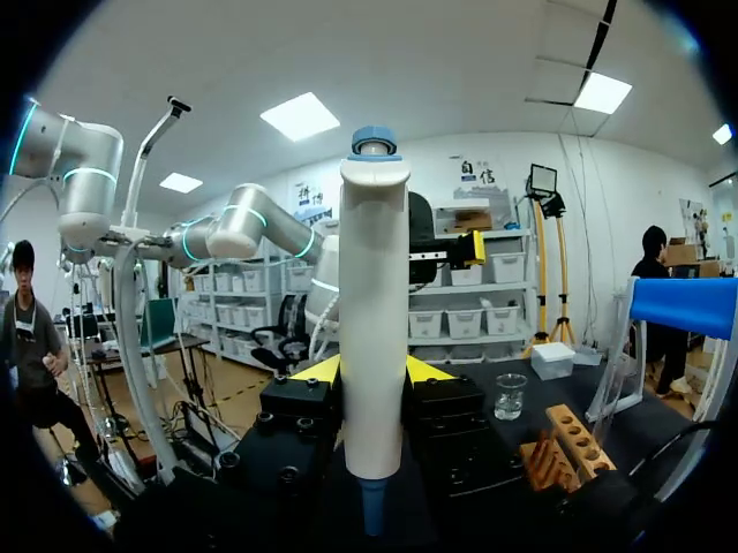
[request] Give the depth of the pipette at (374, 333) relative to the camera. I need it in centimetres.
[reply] 8
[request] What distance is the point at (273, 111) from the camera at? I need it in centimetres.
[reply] 176
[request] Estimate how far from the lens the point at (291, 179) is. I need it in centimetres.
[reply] 304
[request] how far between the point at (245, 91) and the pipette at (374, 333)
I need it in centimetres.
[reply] 235
